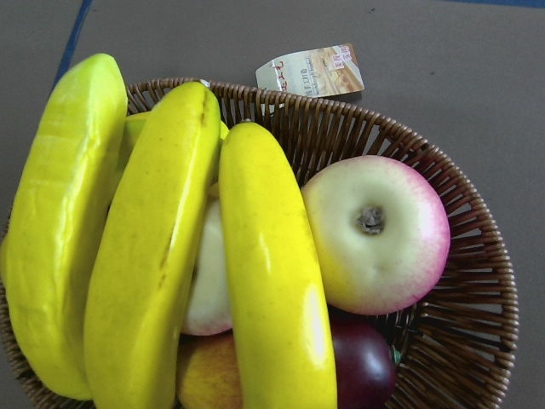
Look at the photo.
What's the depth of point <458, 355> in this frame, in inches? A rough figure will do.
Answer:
8 in.
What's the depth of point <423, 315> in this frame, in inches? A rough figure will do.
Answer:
9 in.
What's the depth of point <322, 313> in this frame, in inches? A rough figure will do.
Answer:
6 in.
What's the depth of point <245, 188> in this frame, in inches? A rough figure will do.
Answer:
7 in.
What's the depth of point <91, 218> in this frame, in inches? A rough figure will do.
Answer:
8 in.
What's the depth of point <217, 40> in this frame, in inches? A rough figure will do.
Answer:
12 in.
